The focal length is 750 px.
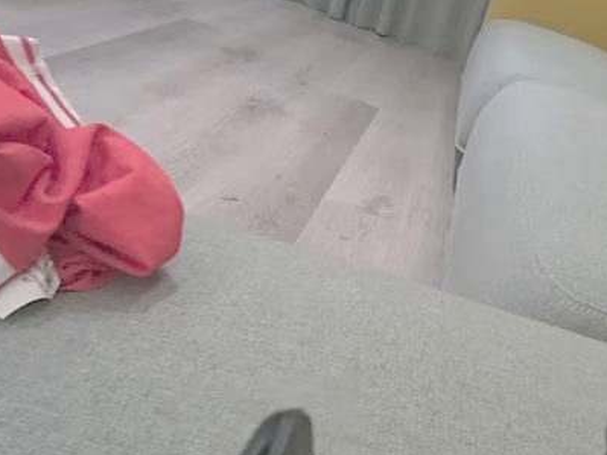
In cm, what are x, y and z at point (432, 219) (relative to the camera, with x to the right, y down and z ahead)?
(29.4, -1.8, 169.6)

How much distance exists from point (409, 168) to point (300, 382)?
1.693 m

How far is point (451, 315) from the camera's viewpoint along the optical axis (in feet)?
1.470

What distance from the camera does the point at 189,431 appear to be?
0.957 ft

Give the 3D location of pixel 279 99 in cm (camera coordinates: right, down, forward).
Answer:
(-5.3, -34.4, 221.5)

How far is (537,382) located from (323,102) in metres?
1.991

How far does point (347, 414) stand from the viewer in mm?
318

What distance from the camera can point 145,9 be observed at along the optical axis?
274.9 centimetres

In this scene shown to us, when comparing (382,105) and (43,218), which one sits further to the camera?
(382,105)

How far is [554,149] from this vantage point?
1.039 m

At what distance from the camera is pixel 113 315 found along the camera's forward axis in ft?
1.170

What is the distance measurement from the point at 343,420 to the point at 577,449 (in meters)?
0.115

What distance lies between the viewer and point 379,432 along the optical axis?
1.017ft

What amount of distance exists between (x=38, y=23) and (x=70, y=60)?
10.65 inches

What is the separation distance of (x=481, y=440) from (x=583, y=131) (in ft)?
3.119

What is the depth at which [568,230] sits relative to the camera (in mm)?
748

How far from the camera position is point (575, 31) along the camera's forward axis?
106.74 inches

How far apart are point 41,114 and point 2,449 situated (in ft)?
0.544

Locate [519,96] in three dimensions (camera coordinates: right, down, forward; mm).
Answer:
(416, -253, 1447)
